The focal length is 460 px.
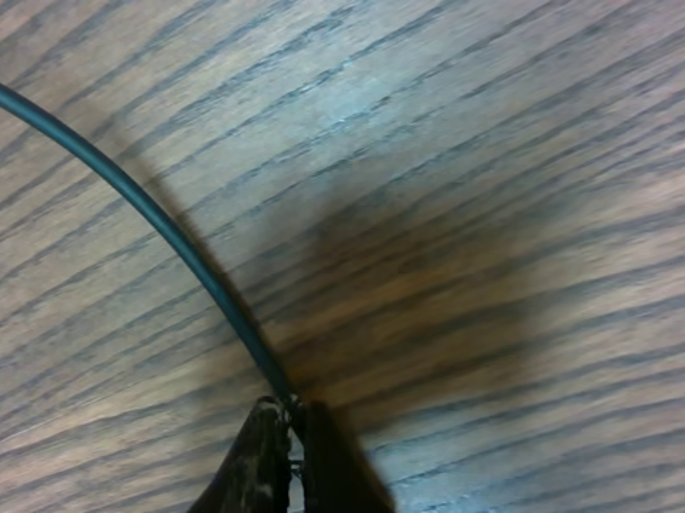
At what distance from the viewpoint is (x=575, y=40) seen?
0.308ft

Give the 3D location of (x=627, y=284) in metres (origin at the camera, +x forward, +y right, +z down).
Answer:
(0.099, 0.057, 0.006)

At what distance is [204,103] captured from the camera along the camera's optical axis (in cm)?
10.0

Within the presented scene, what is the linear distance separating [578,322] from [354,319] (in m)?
0.046

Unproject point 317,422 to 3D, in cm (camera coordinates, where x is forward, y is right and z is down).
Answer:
(8.0, -0.4, 2.9)

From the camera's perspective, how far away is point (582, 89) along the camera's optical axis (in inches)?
3.74

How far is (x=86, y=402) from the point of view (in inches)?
4.31

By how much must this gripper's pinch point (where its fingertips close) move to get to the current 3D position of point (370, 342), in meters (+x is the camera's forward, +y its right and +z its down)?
(0.009, 0.014, -0.015)

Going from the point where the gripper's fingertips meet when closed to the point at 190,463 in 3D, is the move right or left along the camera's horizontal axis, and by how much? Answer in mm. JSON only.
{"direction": "left", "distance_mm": 29}

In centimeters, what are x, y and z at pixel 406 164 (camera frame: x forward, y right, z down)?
(9.8, 1.3, -1.9)

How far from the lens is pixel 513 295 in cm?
10.0

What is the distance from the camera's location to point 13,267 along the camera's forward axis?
0.107 metres

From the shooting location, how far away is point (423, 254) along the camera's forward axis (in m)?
0.100

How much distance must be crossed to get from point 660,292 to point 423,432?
5.6cm

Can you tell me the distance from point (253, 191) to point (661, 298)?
87mm

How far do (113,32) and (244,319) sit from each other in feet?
0.234

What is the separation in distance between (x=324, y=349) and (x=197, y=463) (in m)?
0.043

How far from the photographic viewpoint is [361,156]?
0.099m

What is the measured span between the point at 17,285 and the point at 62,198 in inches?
0.99

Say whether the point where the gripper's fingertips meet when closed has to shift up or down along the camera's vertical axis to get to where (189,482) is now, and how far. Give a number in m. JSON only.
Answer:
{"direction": "down", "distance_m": 0.021}

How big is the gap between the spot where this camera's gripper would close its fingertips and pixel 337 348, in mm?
18

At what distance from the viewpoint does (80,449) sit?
0.111 m
